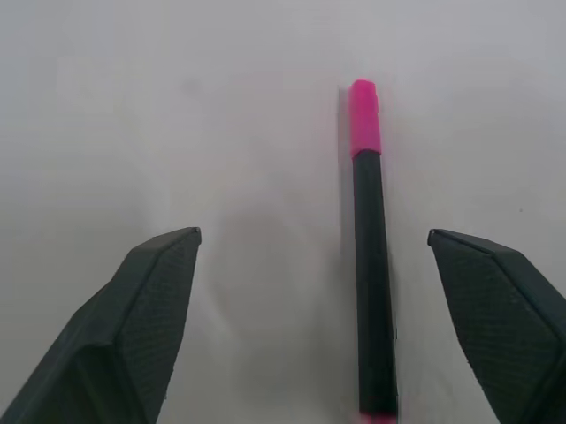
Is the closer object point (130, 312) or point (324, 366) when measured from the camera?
point (130, 312)

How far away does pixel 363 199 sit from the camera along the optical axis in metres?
0.123

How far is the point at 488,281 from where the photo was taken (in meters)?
0.073

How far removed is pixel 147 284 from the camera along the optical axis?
6.6 cm

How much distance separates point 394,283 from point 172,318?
76mm

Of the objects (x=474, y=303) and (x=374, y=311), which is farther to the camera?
(x=374, y=311)

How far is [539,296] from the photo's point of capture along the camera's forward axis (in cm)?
6.2

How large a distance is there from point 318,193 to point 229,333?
5.8 cm

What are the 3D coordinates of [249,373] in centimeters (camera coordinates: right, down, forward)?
(-1.0, 4.9, 10.6)

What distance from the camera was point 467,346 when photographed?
0.081m

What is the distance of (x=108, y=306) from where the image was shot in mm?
60

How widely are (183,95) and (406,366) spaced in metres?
0.128

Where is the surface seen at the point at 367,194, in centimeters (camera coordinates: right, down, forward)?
(3.0, -0.7, 12.3)

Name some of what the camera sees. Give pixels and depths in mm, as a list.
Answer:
- marker (372,274): 113 mm
- pink cap (363,117): 134 mm

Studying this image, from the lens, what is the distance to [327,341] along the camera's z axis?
0.371 ft

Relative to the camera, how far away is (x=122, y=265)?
69 mm

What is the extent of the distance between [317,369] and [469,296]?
0.174ft
